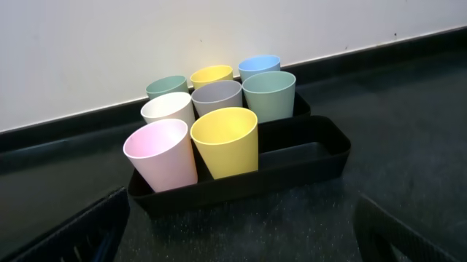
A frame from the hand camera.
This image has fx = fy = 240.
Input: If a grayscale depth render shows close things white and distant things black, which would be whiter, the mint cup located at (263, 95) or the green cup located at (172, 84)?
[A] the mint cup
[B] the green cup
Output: A
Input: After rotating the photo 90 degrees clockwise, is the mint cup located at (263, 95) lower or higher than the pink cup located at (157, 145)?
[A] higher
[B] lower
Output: B
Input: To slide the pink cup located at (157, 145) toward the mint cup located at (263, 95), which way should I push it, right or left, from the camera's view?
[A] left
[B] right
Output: B
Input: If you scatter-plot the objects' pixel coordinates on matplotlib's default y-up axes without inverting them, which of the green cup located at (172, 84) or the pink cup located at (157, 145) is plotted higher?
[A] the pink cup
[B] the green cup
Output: A
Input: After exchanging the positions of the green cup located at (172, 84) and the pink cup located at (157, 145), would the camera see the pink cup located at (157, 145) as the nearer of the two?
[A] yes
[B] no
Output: B
